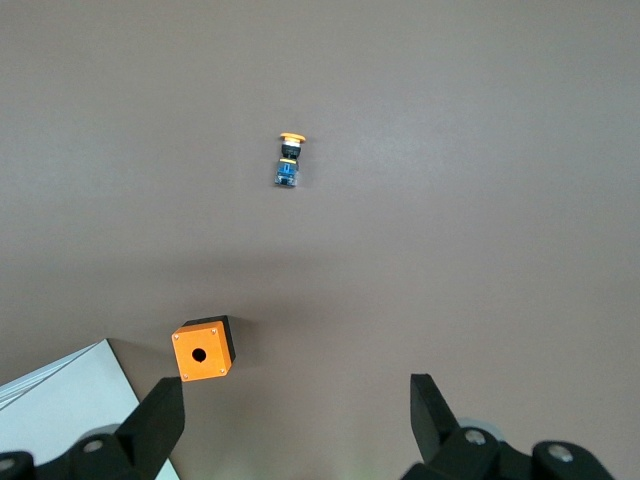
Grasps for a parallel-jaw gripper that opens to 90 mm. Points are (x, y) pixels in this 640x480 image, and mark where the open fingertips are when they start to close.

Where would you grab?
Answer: [[275, 158], [305, 162]]

